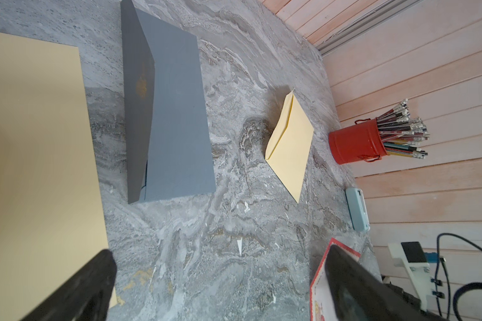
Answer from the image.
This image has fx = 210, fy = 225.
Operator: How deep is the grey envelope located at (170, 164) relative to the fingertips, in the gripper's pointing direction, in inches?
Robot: 5.4 in
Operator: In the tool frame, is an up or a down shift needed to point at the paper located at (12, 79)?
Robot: up
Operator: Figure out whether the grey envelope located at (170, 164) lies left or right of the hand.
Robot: left
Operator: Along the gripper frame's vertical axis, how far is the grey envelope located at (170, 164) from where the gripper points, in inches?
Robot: down by 1.8 in
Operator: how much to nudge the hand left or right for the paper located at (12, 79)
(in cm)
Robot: left by 16.4 cm
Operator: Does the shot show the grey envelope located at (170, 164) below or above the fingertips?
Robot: above
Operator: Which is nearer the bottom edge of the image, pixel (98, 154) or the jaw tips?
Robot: the jaw tips
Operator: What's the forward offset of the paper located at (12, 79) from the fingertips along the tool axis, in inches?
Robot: 4.2 in
